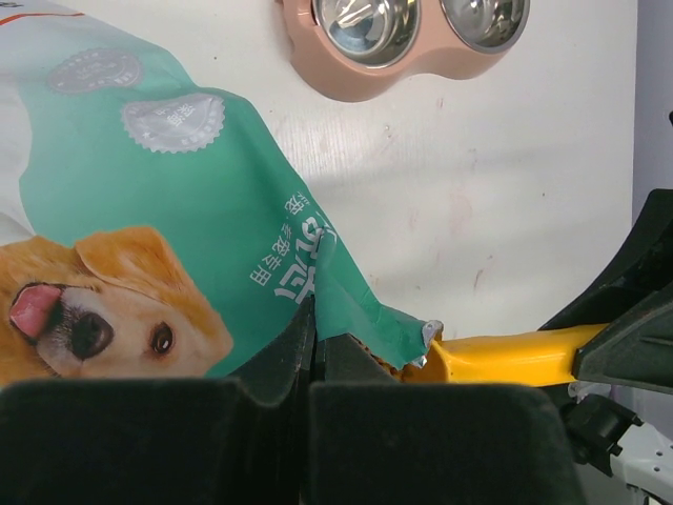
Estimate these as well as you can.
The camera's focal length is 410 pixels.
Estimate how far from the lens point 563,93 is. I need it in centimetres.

59.4 cm.

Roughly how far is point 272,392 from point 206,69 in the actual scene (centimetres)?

39.9 cm.

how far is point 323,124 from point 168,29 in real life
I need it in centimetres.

17.1 cm.

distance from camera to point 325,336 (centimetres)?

10.9 cm.

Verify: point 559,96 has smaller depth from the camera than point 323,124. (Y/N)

N.

